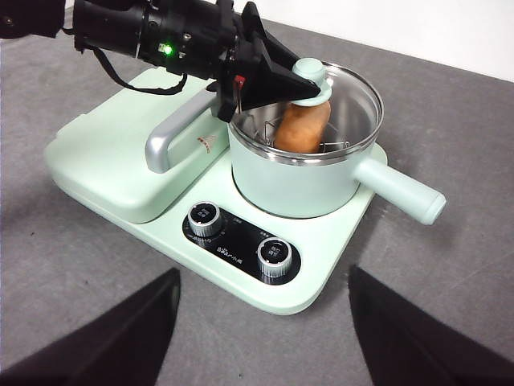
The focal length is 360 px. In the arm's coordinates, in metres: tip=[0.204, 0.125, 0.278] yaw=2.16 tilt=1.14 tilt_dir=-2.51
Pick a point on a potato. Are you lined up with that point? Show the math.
Potato: pixel (303, 125)
Where the gripper would land, going straight down: below the image
Gap right in the image ≈ 0.030 m
Gap up in the image ≈ 0.236 m
Image right, in the arm's axes = (cos(yaw), sin(yaw)) = (cos(2.16), sin(2.16)) = (-0.556, 0.831)
Image up, in the arm's axes = (-sin(yaw), cos(yaw)) = (-0.831, -0.556)
Move = gap right · image right + gap up · image up = 0.030 · (-0.556, 0.831) + 0.236 · (-0.831, -0.556) = (-0.213, -0.106) m
Goal = tip + move = (0.204, 0.125) + (-0.213, -0.106) = (-0.009, 0.019) m
Distance to move = √((-0.213)² + (-0.106)²) = 0.238 m
Lined up (within 0.02 m)? 0.238 ≥ 0.02, so no
